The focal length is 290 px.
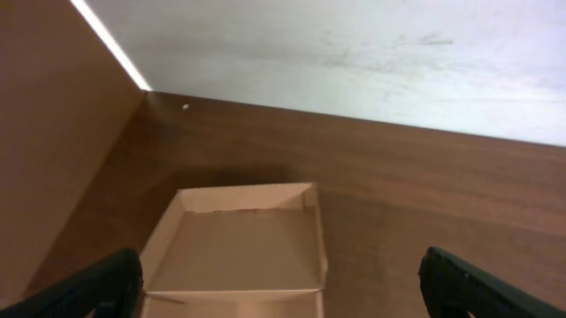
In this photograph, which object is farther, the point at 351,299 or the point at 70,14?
the point at 70,14

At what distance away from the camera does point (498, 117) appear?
0.43 m

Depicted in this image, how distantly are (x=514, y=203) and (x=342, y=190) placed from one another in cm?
24.7

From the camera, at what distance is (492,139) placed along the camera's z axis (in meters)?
0.47

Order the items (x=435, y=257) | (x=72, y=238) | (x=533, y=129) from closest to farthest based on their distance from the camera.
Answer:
1. (x=435, y=257)
2. (x=533, y=129)
3. (x=72, y=238)

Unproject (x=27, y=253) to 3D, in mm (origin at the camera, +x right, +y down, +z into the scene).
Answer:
(-395, 145, 437)

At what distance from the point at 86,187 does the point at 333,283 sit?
18.29 inches

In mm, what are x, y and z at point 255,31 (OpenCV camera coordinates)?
(-43, -189, 421)

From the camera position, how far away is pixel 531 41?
12.79 inches

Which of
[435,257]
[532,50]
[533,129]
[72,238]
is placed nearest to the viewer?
[435,257]

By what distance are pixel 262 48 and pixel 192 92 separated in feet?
0.74

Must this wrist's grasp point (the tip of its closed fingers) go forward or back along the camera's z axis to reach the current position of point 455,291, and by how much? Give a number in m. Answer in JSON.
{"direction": "back", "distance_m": 0.019}

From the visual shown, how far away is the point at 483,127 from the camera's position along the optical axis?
0.46m

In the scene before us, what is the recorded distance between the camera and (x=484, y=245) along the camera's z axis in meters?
0.39

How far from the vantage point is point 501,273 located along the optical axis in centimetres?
37.2

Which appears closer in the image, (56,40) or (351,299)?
(351,299)

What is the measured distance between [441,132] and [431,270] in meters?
0.47

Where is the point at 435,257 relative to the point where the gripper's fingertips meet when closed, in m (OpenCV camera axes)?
(0.047, -0.004, -0.009)

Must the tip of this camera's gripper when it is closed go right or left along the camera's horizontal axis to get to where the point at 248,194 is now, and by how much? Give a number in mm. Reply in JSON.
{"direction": "left", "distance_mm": 49}

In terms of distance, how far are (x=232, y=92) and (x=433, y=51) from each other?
356mm

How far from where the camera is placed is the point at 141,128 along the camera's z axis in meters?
0.58

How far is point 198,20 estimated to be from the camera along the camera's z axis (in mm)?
432

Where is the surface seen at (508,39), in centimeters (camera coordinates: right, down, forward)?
(25.9, -14.0, 32.9)

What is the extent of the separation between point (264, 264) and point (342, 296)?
0.405 feet

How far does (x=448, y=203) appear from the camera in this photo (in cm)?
42.6

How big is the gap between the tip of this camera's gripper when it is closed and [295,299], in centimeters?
31.3
